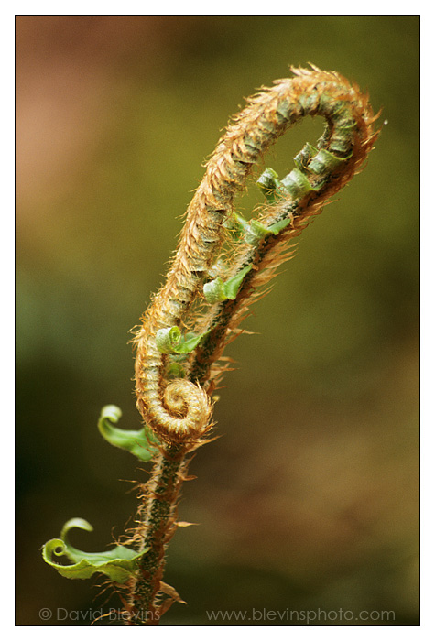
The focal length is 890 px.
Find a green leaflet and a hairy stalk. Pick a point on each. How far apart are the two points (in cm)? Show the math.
Green leaflet: at (91, 560), depth ≈ 17.8 cm
Hairy stalk: at (217, 309), depth ≈ 16.6 cm
Gap in the image plane ≈ 5.6 cm
Depth gap = 17.8 - 16.6 = 1.2 cm
Distance = √(gap in the image plane² + depth gap²) = √(5.6² + 1.2²) = 5.7 cm
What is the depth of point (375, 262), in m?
0.26
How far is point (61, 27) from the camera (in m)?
0.24
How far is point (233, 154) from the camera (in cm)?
15.7
